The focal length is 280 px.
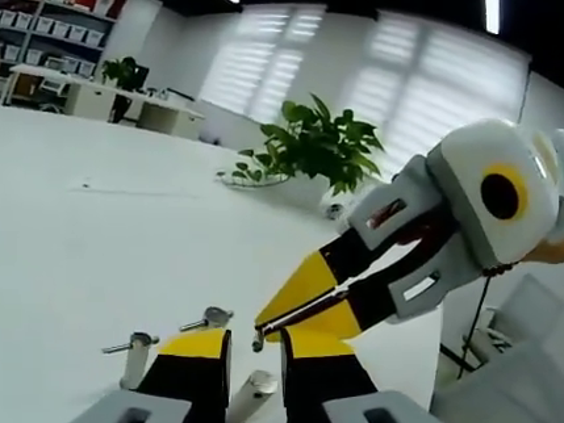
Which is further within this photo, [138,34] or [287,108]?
[138,34]

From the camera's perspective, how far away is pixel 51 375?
11.9cm

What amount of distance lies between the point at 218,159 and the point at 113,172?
574 mm

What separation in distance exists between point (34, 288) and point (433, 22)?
325.6 cm

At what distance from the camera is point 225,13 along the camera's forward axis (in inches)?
152.67

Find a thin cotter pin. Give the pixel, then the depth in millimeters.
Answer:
(306, 309), 135 millimeters

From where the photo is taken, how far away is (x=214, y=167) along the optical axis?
91.1 centimetres

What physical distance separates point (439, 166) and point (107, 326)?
270 mm

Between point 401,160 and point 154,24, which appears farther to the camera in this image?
point 154,24

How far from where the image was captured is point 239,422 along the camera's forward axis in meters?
0.159

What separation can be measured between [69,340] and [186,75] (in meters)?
5.022

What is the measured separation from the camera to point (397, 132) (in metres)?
2.313

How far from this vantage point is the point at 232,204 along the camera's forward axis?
0.639 m

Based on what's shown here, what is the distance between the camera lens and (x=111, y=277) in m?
0.245

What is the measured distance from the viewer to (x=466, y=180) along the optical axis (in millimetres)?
113

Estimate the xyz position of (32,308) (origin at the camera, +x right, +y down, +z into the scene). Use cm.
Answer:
(-20.7, 8.4, 15.2)

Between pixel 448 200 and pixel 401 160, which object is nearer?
pixel 448 200

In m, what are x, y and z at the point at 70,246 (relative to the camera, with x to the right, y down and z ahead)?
(-0.238, 0.041, 0.247)
